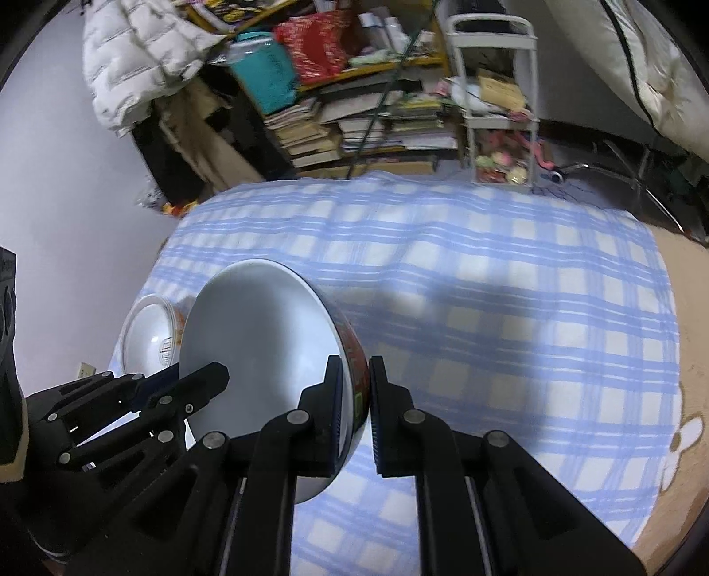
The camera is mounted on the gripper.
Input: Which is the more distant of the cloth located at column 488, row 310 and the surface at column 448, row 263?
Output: Comparing the surface at column 448, row 263 and the cloth located at column 488, row 310, the more distant object is the surface at column 448, row 263.
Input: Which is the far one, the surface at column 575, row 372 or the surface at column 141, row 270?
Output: Of the surface at column 575, row 372 and the surface at column 141, row 270, the one sitting further away is the surface at column 141, row 270.
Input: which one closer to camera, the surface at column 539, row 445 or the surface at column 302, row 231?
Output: From the camera's viewpoint, the closer of the surface at column 539, row 445 and the surface at column 302, row 231 is the surface at column 539, row 445.
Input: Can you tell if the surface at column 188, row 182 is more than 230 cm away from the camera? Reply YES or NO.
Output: NO.
